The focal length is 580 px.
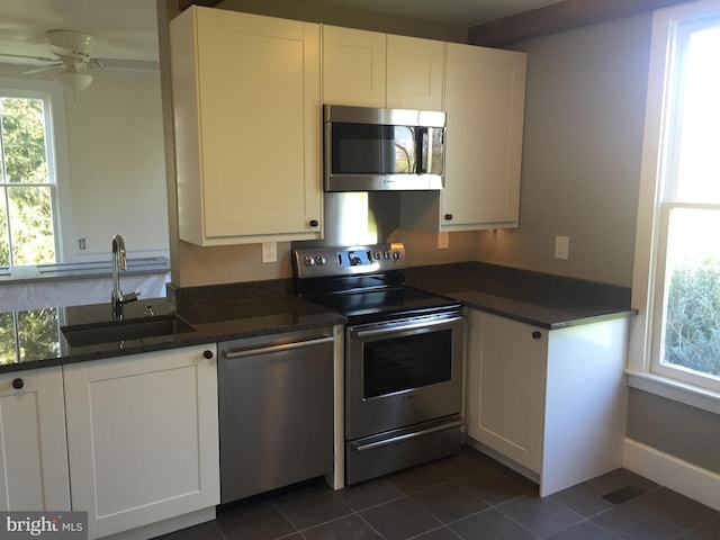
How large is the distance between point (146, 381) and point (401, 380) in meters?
1.21

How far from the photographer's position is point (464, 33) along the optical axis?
353 cm

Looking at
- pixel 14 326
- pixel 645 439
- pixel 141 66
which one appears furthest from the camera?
pixel 141 66

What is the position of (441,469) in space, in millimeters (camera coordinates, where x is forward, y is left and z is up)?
(2979, -419, -1026)

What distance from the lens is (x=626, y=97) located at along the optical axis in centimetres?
284

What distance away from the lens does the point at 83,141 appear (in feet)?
18.3

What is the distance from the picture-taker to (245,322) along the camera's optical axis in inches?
99.9

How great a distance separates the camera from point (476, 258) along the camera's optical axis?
3799 mm

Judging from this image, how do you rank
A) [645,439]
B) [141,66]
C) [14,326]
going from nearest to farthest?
[14,326] → [645,439] → [141,66]

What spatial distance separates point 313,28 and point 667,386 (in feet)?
7.75

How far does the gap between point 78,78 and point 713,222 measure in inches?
169

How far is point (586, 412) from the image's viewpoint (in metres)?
2.82

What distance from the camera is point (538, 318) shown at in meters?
2.65

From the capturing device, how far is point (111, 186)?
5734 mm

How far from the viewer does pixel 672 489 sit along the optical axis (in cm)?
278

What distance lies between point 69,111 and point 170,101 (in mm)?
3345

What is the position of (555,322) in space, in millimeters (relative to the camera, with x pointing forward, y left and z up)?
(2592, -873, -234)

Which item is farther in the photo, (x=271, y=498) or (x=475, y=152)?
(x=475, y=152)

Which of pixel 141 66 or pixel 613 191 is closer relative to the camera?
pixel 613 191

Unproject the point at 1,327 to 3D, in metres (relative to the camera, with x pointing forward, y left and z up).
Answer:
(2.45, 1.51, -0.24)

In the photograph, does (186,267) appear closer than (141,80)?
Yes

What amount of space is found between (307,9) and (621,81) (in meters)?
1.62

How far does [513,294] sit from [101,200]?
168 inches
